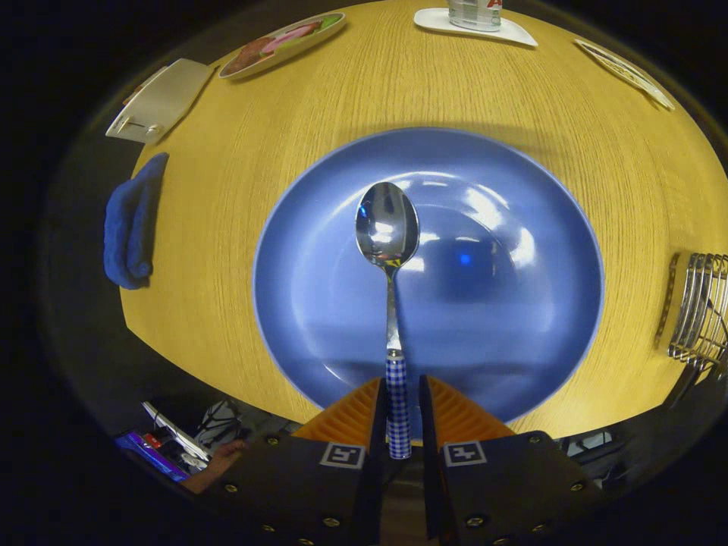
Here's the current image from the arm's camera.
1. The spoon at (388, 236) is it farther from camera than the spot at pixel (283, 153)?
No.
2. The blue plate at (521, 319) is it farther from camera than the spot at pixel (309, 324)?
No.
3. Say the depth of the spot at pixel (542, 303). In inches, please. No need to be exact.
4 inches.
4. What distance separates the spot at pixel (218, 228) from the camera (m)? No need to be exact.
0.21 meters.
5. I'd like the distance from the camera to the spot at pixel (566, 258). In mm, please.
101 millimeters.
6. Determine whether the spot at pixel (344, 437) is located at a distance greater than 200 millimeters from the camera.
No.
